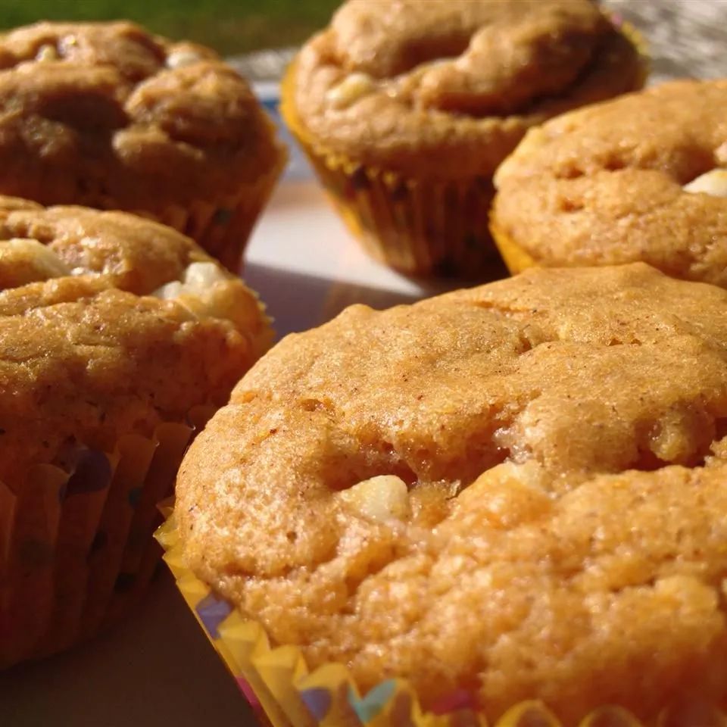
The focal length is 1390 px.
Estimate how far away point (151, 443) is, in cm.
18.2
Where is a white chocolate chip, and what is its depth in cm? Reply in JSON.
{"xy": [379, 498], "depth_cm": 15.8}
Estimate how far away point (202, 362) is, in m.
0.189
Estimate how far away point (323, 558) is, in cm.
15.3
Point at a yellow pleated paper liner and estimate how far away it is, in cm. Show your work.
Pixel: (413, 204)
Edge pixels: (335, 204), (641, 85)
Size in the image = √((641 - 335)² + (204 - 85)²) = 328 px
Real size ≈ 6.3 cm
Distance = focal length × real size / size in the image = 1390 × 6.3 / 328 = 26.7 cm
